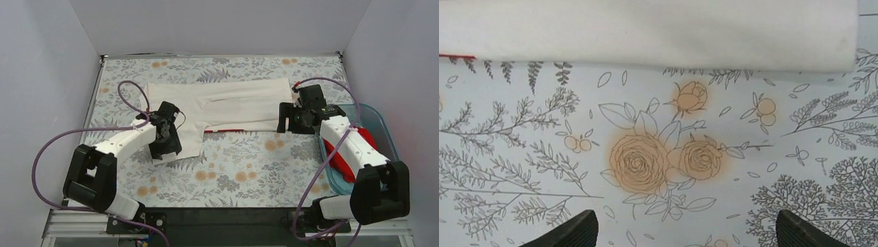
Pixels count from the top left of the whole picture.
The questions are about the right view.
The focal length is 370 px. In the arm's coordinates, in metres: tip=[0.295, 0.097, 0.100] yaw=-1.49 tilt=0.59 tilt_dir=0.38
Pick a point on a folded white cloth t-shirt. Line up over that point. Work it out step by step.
Folded white cloth t-shirt: pixel (623, 16)
Spot straight below the gripper: (714, 158)
Gap right in the image ≈ -0.054 m
Gap up in the image ≈ 0.084 m
Image right, in the arm's axes = (cos(yaw), sin(yaw)) = (cos(-1.49), sin(-1.49)) = (0.081, -0.997)
Image up, in the arm's axes = (-sin(yaw), cos(yaw)) = (0.997, 0.081)
Move = gap right × image right + gap up × image up = -0.054 × (0.081, -0.997) + 0.084 × (0.997, 0.081) = (0.079, 0.061) m
Goal = tip + move = (0.295, 0.097) + (0.079, 0.061) = (0.374, 0.158) m
Length of the move = √(0.079² + 0.061²) = 0.100 m
Lined up to begin with (within 0.02 m)? 0.100 ≥ 0.02, so no
